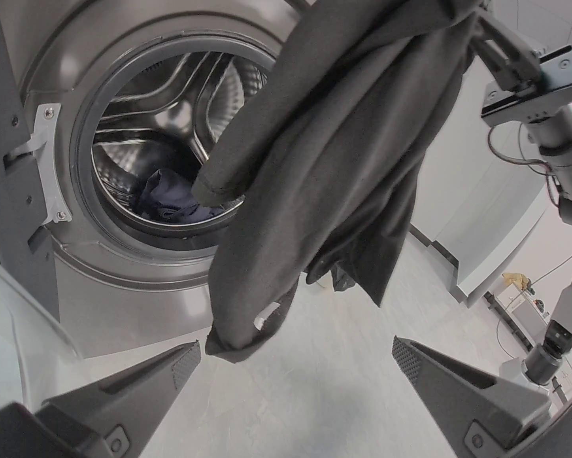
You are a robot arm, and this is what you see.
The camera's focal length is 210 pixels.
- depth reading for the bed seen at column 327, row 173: Bed not found
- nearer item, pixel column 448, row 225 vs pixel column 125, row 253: Pixel column 125, row 253
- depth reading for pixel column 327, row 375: 22 inches
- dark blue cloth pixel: column 170, row 199
